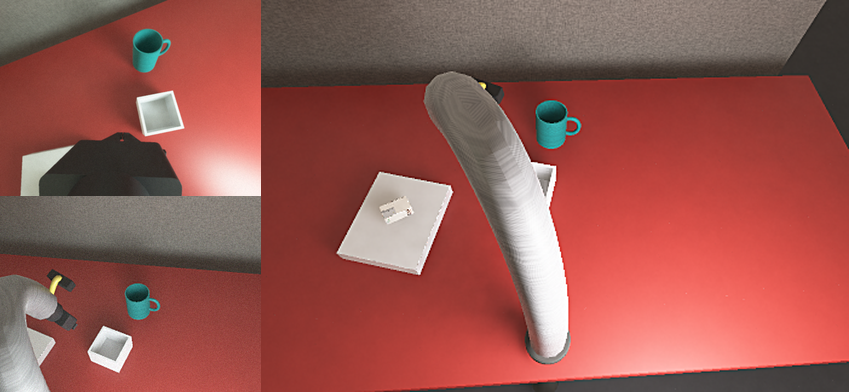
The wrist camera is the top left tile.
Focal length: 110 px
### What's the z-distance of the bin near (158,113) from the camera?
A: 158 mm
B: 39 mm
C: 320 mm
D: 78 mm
C: 320 mm

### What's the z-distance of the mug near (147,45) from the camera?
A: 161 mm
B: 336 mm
B: 336 mm

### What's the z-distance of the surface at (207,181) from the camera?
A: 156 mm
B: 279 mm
B: 279 mm

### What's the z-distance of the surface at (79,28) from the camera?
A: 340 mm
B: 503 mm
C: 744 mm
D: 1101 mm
B: 503 mm

